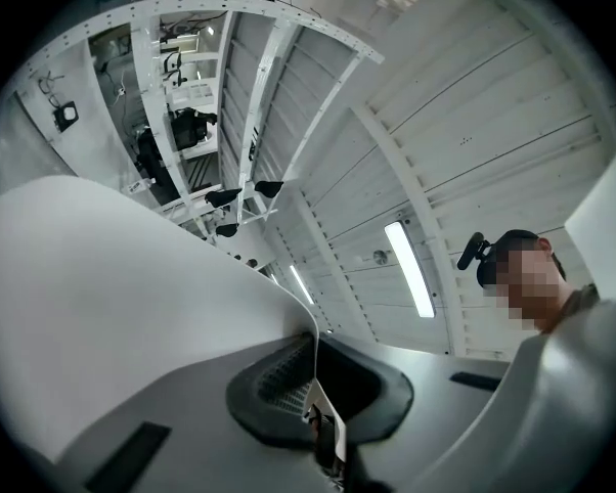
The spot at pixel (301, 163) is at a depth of 2.08 m.
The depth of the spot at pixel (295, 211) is 2.52 m.
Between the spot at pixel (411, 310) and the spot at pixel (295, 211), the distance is 2.27 m.
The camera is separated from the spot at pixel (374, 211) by 1.71 m.
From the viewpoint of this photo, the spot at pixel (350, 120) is 1.39 m away.
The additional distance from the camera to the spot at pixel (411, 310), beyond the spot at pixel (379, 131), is 0.55 m.
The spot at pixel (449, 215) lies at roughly 1.08 m from the camera.
